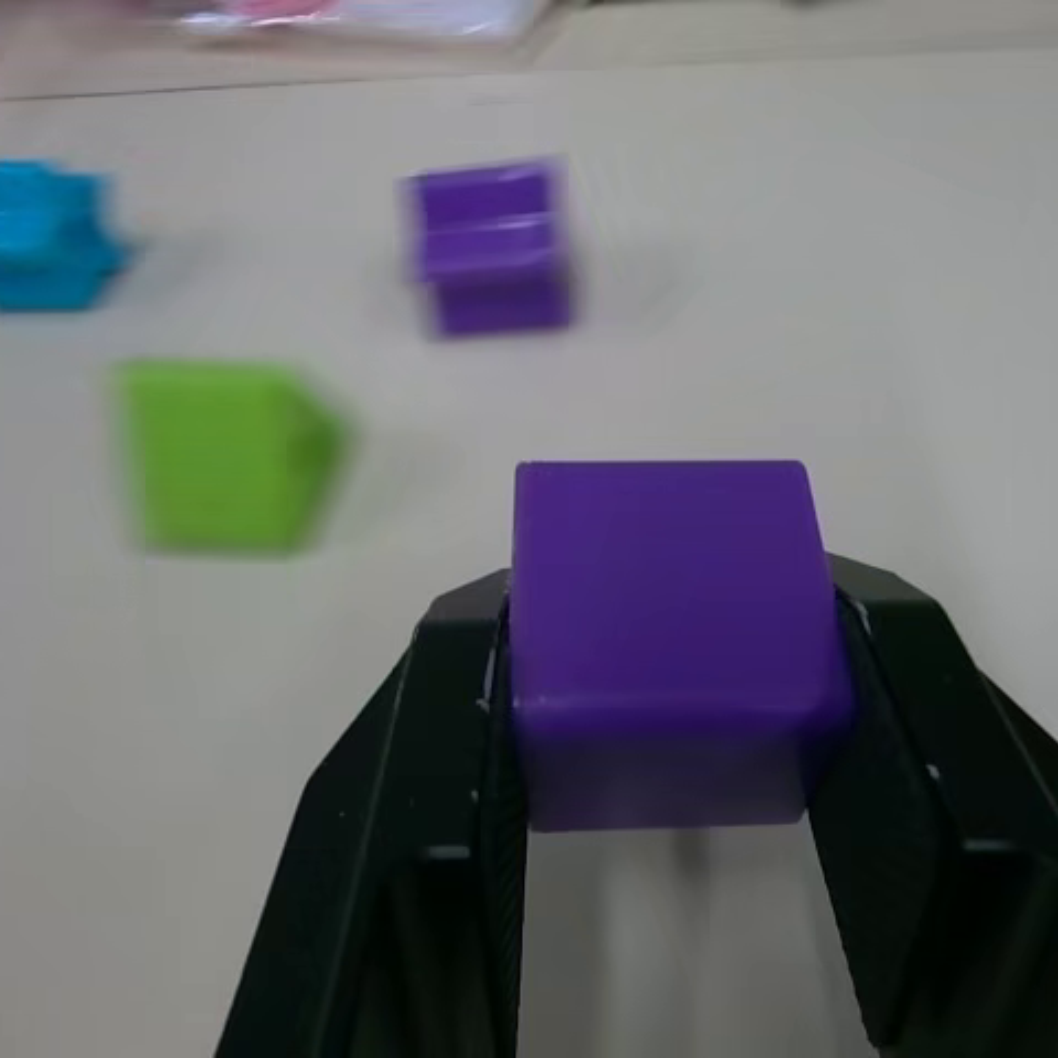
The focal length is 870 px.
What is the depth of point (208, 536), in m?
0.14
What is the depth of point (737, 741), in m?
0.07
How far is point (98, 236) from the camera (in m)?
0.21
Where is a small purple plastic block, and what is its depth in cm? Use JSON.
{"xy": [684, 695], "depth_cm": 7.0}
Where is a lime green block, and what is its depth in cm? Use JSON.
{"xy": [232, 450], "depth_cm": 14.0}
